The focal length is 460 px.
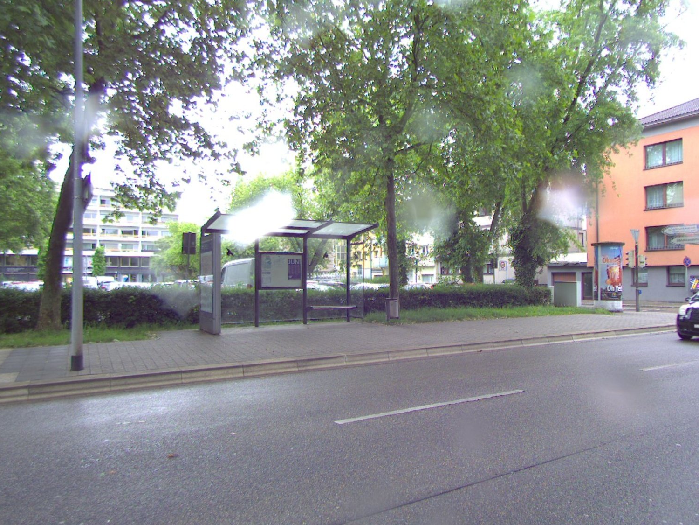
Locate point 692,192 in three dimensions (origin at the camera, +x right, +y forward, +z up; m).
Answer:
(22.44, 30.35, 4.35)

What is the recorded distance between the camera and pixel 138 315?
42.2 ft

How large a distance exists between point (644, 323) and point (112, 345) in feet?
48.2

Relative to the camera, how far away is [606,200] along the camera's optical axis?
34.8 metres

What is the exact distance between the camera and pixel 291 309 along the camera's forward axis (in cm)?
1553

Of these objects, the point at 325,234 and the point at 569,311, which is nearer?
the point at 325,234

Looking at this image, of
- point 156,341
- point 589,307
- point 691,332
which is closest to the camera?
point 156,341

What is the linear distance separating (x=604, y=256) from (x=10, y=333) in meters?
23.2

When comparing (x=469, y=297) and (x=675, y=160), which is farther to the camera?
(x=675, y=160)

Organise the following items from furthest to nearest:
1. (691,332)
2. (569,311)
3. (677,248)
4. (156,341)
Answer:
(677,248) → (569,311) → (691,332) → (156,341)

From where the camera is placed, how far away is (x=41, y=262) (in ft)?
35.2

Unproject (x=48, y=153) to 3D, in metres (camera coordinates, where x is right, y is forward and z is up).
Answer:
(-14.06, 21.27, 4.87)

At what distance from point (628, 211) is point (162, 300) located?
3309 centimetres

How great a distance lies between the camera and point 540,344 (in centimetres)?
1066

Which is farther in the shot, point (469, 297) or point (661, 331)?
point (469, 297)

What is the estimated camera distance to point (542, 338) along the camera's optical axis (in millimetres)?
11665

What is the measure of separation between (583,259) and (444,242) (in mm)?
15611

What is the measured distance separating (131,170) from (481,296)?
1433 cm

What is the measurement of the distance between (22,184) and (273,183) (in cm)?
2794

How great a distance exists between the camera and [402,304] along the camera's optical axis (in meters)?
18.1

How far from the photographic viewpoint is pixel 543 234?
68.1 feet

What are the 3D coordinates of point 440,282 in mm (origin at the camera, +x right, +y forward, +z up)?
(3843, 19456, -810)

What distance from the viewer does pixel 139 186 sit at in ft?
52.9
